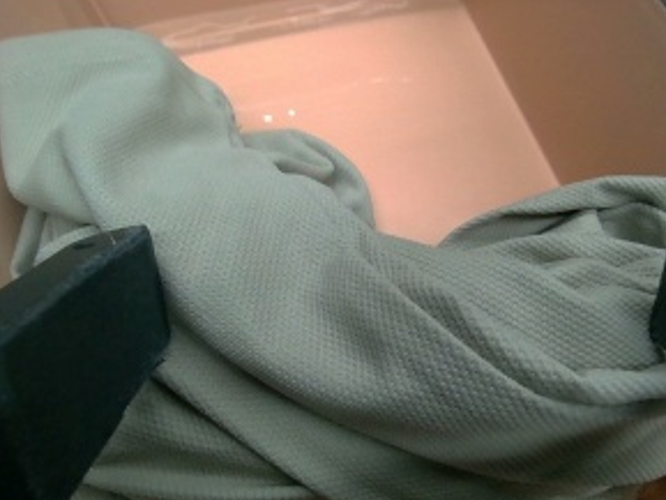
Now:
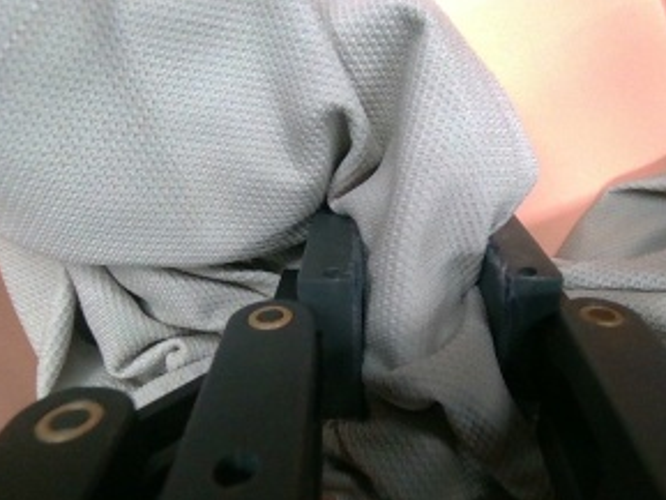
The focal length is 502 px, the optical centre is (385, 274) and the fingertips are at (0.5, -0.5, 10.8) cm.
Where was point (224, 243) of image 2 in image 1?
[262, 256]
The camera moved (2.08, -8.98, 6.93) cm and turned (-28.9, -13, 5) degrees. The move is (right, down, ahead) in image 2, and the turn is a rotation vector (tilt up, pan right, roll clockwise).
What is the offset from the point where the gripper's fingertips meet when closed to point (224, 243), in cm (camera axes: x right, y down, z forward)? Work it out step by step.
Same point in image 1: (262, 256)
Lens distortion: small
Corrected for the turn = (262, 256) rotated by (28.9, 13, -5) degrees = (357, -15)
Parallax in y = -15 - 243 = -258 px
Pixels from centre = -15 - 274 = -289 px
Depth = (focal length * move down - pixels from centre * move ahead) / parallax = (502 * (-8.98) - (-289) * 6.93) / (-258) = (-4507.96 - (-2002.77)) / (-258) = -2505.19 / (-258) = 9.7 cm
Right of the camera = (x - centre x) * depth / focal length = (224 - 385) * 9.7 / 502 = -3.1 cm
Down from the camera = (y - centre y) * depth / focal length = (243 - 274) * 9.7 / 502 = -0.6 cm
Offset = (right, down, depth) - fingertips = (-3.1, -0.6, 9.7) - (0.5, -0.5, 10.8) = (-3.6, -0.1, -1.1) cm
Between the fingers? maybe
